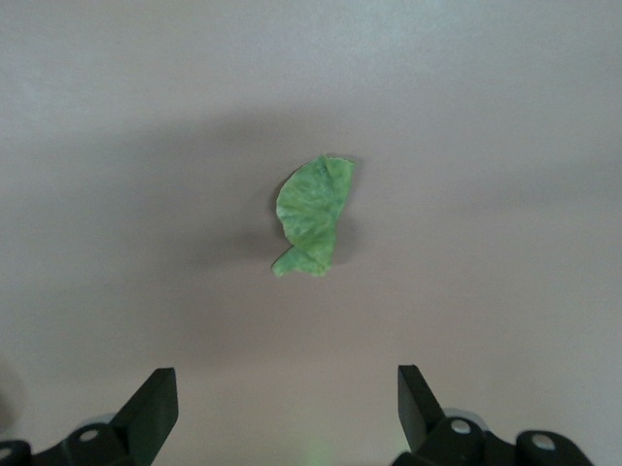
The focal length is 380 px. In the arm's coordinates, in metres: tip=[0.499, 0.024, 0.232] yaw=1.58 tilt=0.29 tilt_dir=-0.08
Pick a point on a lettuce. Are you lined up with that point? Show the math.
Lettuce: pixel (313, 216)
Where the gripper would land: (305, 205)
Offset right in the picture: about 0.008 m
Offset up in the picture: about -0.011 m
Picture right, in the arm's axes = (cos(yaw), sin(yaw)) = (cos(1.58), sin(1.58)) = (-0.009, 1.000)
Picture up, in the arm's axes = (-sin(yaw), cos(yaw)) = (-1.000, -0.009)
Move = offset right * picture right + offset up * picture up = 0.008 * (-0.009, 1.000) + (-0.011) * (-1.000, -0.009) = (0.011, 0.008) m
Target = tip + move = (0.499, 0.024) + (0.011, 0.008) = (0.510, 0.032) m
Length of the move = sqrt(0.011^2 + 0.008^2) = 0.014 m
Lined up (within 0.02 m)? 0.014 < 0.02, so yes
